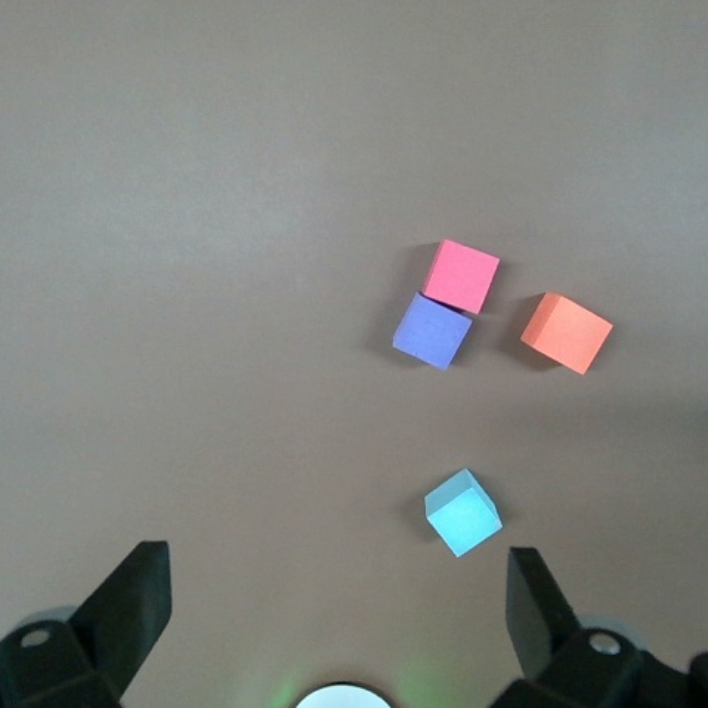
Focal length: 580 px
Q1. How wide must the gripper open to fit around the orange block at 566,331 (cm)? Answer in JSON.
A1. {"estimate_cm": 7.6}

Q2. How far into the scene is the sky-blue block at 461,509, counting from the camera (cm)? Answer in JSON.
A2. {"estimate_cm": 62.5}

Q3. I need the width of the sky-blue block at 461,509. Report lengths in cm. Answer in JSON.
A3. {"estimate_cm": 6.7}

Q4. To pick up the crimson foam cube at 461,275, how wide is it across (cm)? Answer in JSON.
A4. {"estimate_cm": 6.0}

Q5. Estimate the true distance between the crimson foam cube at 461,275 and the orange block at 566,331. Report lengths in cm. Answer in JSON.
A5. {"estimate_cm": 12.2}

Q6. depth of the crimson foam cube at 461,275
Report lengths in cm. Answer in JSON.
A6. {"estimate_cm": 57.9}

